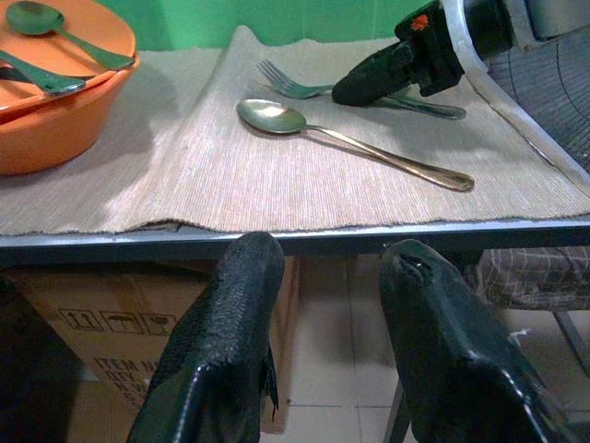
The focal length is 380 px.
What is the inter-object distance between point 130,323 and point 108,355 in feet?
0.418

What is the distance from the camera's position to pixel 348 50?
1.341ft

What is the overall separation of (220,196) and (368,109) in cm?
15.1

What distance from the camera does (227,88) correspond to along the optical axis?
345 millimetres

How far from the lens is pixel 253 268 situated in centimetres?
7.6

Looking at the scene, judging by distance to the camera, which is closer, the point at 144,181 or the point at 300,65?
the point at 144,181

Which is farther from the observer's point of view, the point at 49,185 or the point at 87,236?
the point at 49,185

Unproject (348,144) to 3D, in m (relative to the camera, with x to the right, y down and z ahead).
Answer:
(0.036, -0.056, 0.272)

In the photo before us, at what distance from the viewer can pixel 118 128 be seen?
1.006 ft

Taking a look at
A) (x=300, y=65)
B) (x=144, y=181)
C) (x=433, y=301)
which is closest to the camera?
(x=433, y=301)

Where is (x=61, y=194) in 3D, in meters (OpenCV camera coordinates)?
(-0.157, -0.018, 0.247)

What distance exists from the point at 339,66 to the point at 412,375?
1.163ft

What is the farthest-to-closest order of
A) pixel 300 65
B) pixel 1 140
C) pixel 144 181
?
pixel 300 65, pixel 144 181, pixel 1 140

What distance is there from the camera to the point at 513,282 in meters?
0.585

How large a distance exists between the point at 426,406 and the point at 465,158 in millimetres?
220

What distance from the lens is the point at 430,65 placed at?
0.855 feet

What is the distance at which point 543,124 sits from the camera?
31.2cm

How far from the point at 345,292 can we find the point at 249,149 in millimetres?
712

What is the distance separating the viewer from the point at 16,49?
0.281 m

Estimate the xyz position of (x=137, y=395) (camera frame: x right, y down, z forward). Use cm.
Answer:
(-29.8, 32.3, 69.3)

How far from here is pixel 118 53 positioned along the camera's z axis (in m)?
0.252

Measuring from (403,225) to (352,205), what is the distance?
0.032 metres
